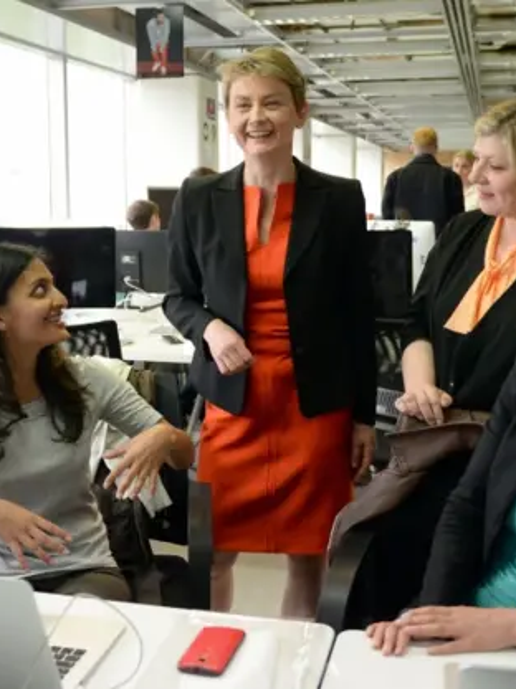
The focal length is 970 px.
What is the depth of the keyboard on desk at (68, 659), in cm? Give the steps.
Edge pixels: (50, 650), (86, 650)
Real size ≈ 5.2 cm
Size in pixels = 86 − 50 = 36 px
Depth = focal length × real size / size in pixels = 970 × 5.2 / 36 = 140.1 cm
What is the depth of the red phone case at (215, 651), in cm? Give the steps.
Edge pixels: (177, 669), (244, 631)
Real size ≈ 11.2 cm
Size in pixels = √((244 − 177)² + (669 − 631)²) = 77 px
Depth = focal length × real size / size in pixels = 970 × 11.2 / 77 = 141.1 cm
